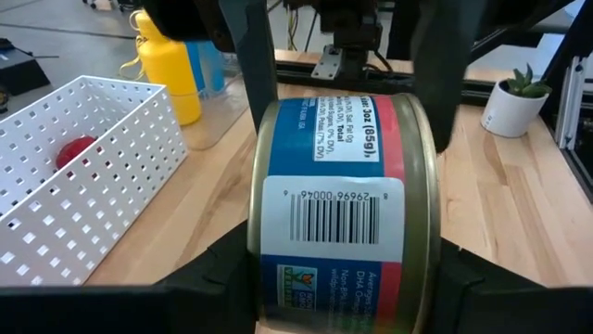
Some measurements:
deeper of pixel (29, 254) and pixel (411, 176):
Pixel (29, 254).
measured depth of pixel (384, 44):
35.2 inches.
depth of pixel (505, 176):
17.3 inches.
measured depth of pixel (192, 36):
6.2 inches.
